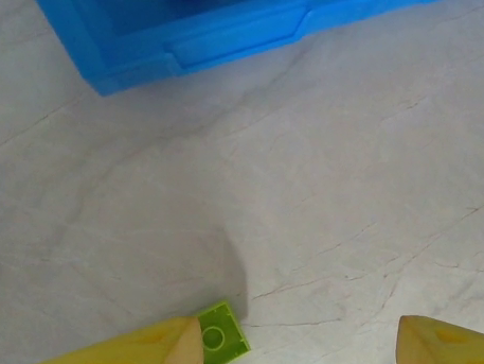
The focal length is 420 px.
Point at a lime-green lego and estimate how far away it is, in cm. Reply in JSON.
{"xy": [225, 344], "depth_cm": 22.9}
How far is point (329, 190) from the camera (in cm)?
25.8
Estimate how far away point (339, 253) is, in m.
0.256
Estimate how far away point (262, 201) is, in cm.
25.0
